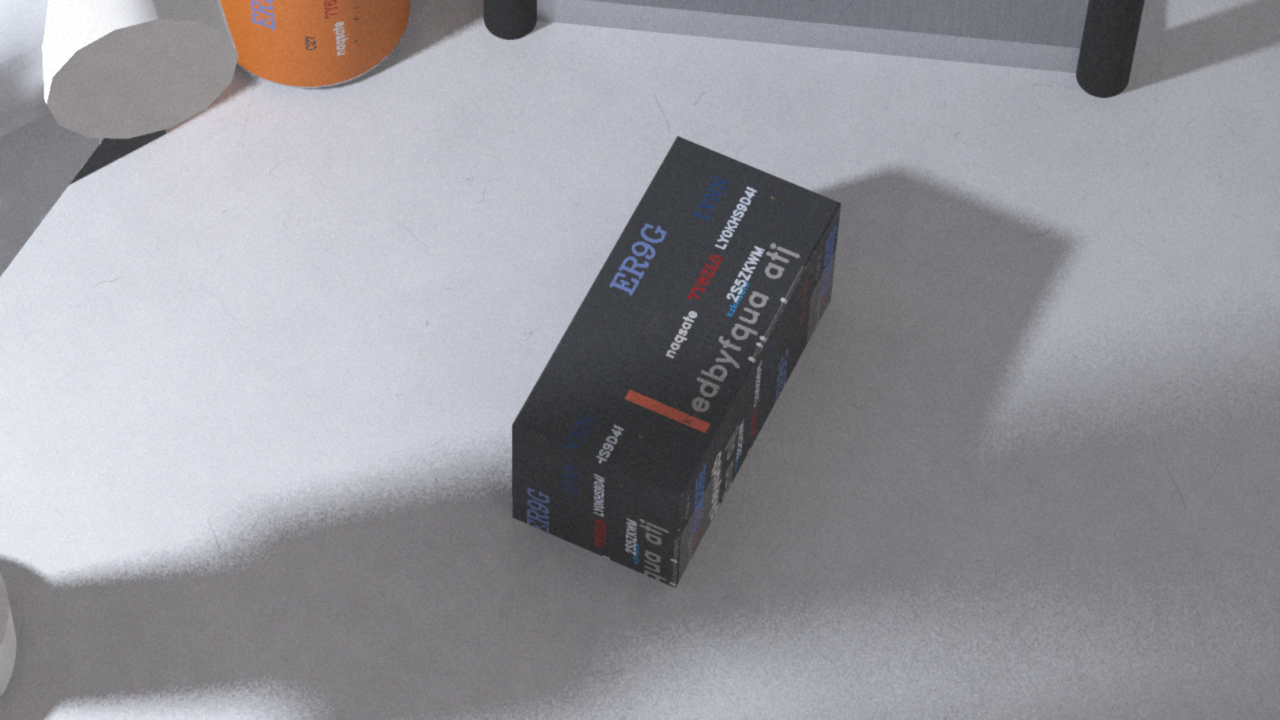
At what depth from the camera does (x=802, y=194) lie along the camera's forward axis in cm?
159.7

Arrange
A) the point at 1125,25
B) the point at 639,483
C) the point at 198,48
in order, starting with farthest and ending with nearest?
the point at 1125,25
the point at 639,483
the point at 198,48

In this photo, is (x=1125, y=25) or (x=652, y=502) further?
(x=1125, y=25)

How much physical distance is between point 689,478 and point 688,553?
0.056m

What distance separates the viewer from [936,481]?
161.5cm

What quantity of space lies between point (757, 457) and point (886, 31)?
0.178 metres

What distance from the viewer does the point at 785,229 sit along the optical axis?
5.215 ft

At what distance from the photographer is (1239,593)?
5.233 ft

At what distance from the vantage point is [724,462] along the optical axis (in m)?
1.584

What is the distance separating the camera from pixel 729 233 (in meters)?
1.588

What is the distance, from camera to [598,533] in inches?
62.36

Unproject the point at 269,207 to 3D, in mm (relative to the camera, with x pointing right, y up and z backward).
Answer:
(-133, 55, -1667)

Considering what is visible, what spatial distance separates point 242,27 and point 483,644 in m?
0.250

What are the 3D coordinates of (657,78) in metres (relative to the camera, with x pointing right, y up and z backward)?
(0.006, 0.103, -1.699)

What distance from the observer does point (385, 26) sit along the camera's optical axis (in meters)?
1.680

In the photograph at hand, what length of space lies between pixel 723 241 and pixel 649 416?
7.4 cm

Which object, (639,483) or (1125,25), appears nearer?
(639,483)

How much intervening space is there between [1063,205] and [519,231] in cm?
19.6

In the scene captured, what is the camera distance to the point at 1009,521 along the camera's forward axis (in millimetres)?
1608

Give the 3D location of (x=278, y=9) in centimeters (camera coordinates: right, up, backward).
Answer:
(-12.8, 12.4, -164.8)

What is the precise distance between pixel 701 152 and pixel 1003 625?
0.193 m

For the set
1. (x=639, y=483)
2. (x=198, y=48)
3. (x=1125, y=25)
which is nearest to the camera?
(x=198, y=48)

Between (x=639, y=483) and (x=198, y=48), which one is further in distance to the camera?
(x=639, y=483)
